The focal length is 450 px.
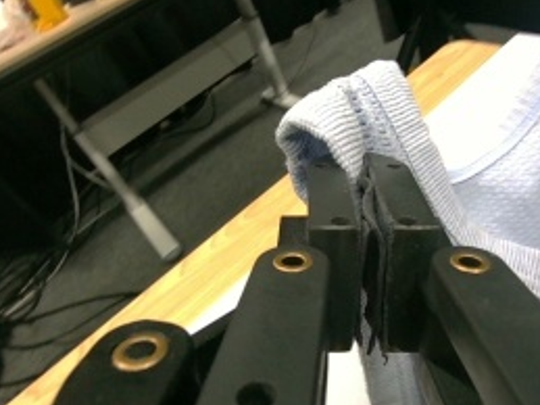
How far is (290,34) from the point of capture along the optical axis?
230.3 cm

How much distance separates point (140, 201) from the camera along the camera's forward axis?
1.774 m

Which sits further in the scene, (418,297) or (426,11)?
(426,11)

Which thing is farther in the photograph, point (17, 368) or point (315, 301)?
point (17, 368)

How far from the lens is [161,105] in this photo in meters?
1.722

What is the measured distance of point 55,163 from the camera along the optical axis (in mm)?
1617

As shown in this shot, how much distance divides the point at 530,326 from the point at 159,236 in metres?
1.595

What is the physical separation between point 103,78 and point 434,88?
1.362 metres

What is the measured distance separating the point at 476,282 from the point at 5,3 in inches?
50.33

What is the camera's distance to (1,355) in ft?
4.897

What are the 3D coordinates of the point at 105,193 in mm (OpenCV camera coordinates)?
(-621, -35, 1809)

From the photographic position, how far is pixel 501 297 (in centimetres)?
6.1

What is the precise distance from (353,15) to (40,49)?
177.3 cm

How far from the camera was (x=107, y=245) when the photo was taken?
1730 millimetres

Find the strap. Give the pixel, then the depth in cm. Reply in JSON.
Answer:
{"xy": [370, 115], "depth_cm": 10.5}

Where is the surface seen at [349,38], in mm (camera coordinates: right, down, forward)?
(386, -789, 2160)

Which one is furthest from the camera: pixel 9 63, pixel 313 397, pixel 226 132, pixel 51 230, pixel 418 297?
pixel 226 132

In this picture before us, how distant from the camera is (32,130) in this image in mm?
1534
